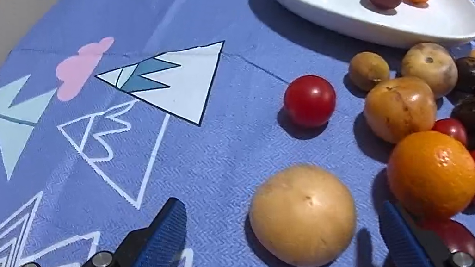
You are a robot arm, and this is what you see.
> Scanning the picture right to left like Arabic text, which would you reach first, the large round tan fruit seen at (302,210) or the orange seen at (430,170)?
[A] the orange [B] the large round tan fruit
[A] the orange
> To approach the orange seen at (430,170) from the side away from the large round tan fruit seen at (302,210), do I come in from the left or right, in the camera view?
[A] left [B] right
[B] right
